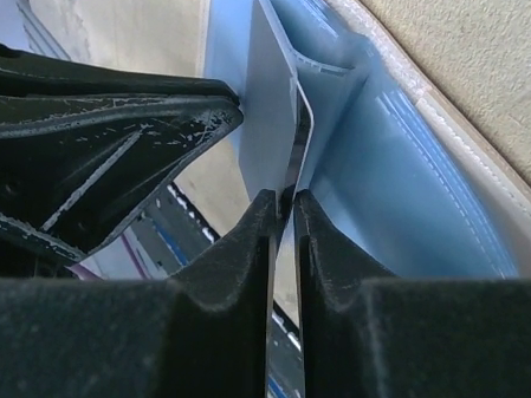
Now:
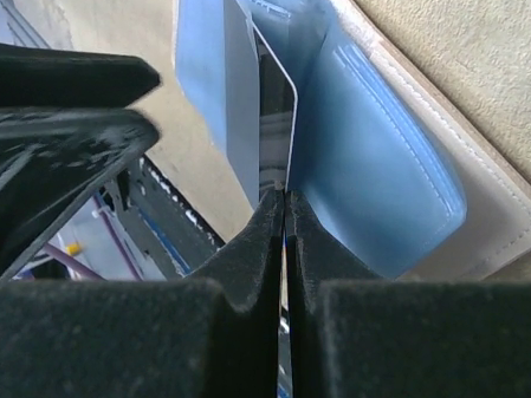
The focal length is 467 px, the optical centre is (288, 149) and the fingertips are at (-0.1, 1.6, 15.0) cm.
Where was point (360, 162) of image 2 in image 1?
[398, 211]
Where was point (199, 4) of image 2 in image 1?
[225, 30]
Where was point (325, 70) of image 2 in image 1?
[366, 115]
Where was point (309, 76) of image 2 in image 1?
[345, 118]
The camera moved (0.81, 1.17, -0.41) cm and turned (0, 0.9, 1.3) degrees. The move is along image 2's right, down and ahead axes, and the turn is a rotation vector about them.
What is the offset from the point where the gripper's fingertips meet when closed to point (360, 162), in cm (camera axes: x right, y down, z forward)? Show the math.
In image 1: (398, 211)
Lens distortion: small
Without the rotation = (398, 211) rotated by (0, -0.9, -1.3) degrees = (392, 208)
Disparity in y = 208 - 162 = 46 px
Pixels from centre = 208 - 149 = 59 px
Depth = (focal length * move down - pixels from centre * move ahead) / disparity = (467 * 1.17 - 59 * (-0.41)) / 46 = (546.39 - (-24.19)) / 46 = 570.58 / 46 = 12.4 cm
Right of the camera = (x - centre x) * depth / focal length = (360 - 288) * 12.4 / 467 = 1.9 cm
Down from the camera = (y - centre y) * depth / focal length = (162 - 149) * 12.4 / 467 = 0.3 cm
Offset = (right, down, depth) - fingertips = (1.9, 0.3, 12.4) - (-0.1, 1.6, 15.0) = (2.0, -1.3, -2.6) cm
Would the fingertips close on that exact spot? no
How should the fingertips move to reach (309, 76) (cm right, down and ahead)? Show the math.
In image 1: (345, 118)
Lens distortion: small
Without the rotation = (345, 118) rotated by (0, -0.9, -1.3) degrees = (337, 117)
Disparity in y = 117 - 76 = 41 px
Pixels from centre = 117 - 149 = -32 px
Depth = (focal length * move down - pixels from centre * move ahead) / disparity = (467 * 1.17 - (-32) * (-0.41)) / 41 = (546.39 - 13.12) / 41 = 533.27 / 41 = 13.0 cm
Right of the camera = (x - centre x) * depth / focal length = (309 - 288) * 13.0 / 467 = 0.6 cm
Down from the camera = (y - centre y) * depth / focal length = (76 - 149) * 13.0 / 467 = -2.0 cm
Offset = (right, down, depth) - fingertips = (0.6, -2.0, 13.0) - (-0.1, 1.6, 15.0) = (0.7, -3.6, -2.0) cm
Would the fingertips close on that exact spot? no
